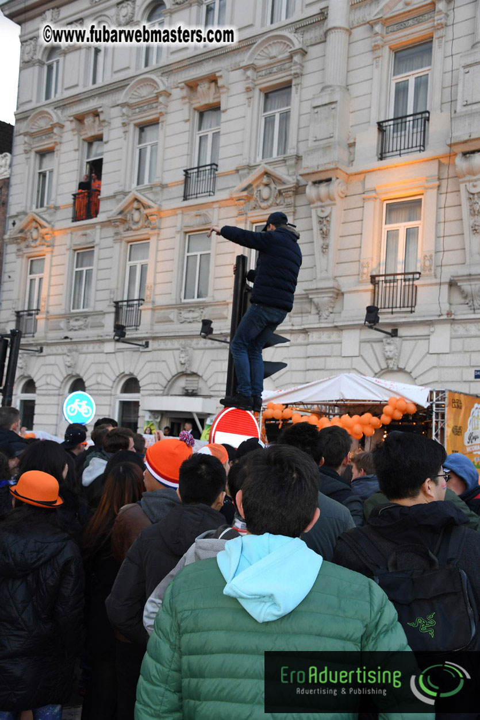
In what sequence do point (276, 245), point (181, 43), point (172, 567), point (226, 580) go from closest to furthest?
point (226, 580), point (172, 567), point (276, 245), point (181, 43)

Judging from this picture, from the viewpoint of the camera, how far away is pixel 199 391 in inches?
750

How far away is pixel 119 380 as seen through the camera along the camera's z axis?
829 inches

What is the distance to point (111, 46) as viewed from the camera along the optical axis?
74.4 ft

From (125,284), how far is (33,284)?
15.3 feet

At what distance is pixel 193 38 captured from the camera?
2033 centimetres

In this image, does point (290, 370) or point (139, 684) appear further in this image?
point (290, 370)

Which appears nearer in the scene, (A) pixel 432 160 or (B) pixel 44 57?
(A) pixel 432 160

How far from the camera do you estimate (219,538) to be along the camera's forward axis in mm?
2670

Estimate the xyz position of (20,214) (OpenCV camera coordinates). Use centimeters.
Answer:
(-790, -525, 2445)

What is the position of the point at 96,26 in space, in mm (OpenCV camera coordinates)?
(-4902, -11393, 23125)

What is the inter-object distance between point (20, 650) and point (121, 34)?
2244 cm

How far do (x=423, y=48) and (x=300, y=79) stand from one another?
3.26m

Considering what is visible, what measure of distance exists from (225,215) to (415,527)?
17.3 m

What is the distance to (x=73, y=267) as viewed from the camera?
22984 mm

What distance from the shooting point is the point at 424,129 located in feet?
52.1

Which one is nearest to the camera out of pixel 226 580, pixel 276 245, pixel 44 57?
pixel 226 580

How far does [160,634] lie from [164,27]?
22.3 metres

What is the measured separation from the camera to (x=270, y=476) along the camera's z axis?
2.21 m

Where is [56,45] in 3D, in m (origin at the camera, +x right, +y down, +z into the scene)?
(-6.64, -11.36, 24.48)

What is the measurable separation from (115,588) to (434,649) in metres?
1.66

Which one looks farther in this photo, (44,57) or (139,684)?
(44,57)

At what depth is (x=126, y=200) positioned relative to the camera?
21.0 m
